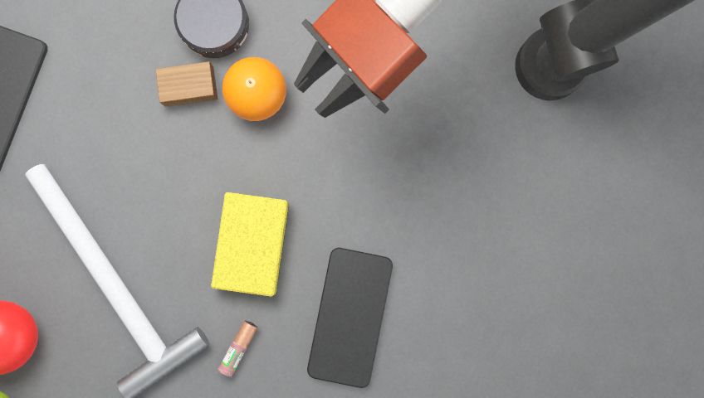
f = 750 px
the depth at the hammer near column 117, row 293 (cm)? Answer in JSON.
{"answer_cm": 86}
Is the gap between the camera and the phone near column 349, row 317 smaller than 39 cm? Answer in JSON.
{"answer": false}
Let me check the distance from the sponge near column 250, row 244 to the battery near column 237, row 348. Measure in cm. Answer in JSON.
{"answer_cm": 12}
Can you tell how far the battery near column 237, row 348 is from the camera (cm)? Answer in JSON.
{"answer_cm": 87}
